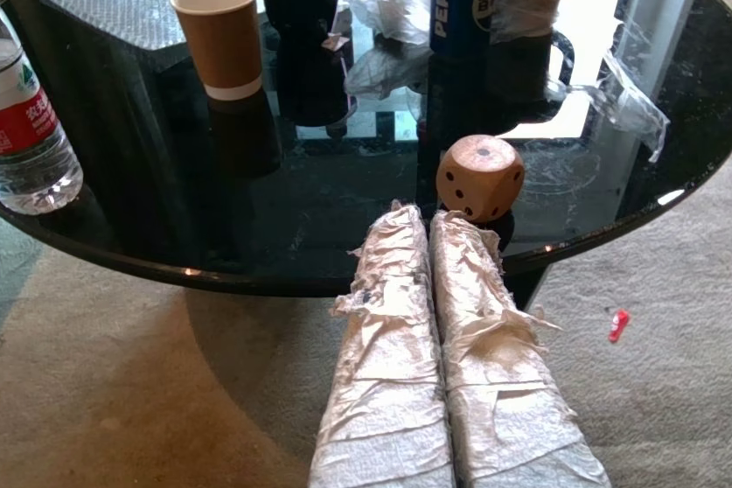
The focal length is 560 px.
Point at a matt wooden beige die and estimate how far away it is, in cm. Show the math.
Location: (482, 172)
Opposite edges: (442, 158), (517, 195)
Apparent size = sqrt((517 - 442)**2 + (195 - 158)**2) = 84 px
Real size ~ 6.3 cm
Distance from the camera = focal length * real size / apparent size = 560 * 6.3 / 84 = 42.0 cm
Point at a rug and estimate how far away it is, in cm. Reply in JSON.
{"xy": [143, 397], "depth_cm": 85.1}
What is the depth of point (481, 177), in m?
0.409
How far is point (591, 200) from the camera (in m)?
0.458
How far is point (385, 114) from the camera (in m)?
0.558
